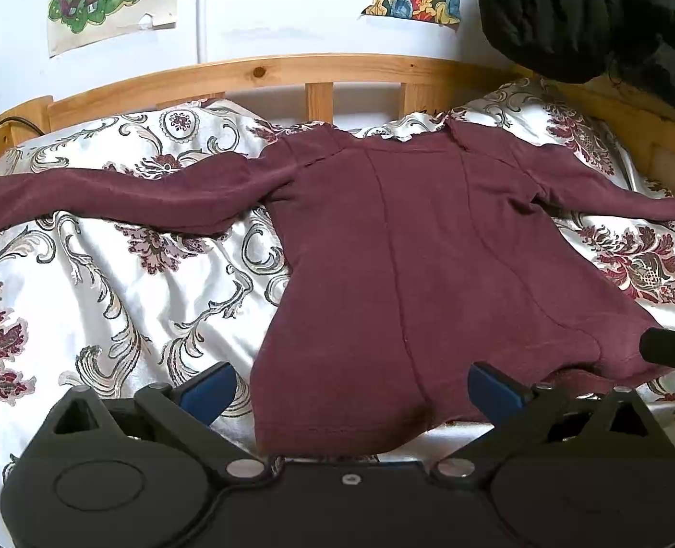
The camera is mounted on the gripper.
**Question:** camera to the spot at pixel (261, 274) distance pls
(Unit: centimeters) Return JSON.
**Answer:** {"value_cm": 34.6}

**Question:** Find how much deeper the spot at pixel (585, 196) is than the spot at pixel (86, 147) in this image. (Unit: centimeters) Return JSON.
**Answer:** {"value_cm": 8.0}

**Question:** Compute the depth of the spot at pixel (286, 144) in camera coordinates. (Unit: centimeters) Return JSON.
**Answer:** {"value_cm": 51.6}

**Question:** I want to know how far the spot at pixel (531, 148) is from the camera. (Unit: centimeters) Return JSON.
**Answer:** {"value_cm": 49.8}

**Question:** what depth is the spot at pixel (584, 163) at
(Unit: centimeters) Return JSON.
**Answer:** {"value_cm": 45.7}

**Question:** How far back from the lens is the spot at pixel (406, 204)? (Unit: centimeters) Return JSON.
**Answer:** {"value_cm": 42.1}

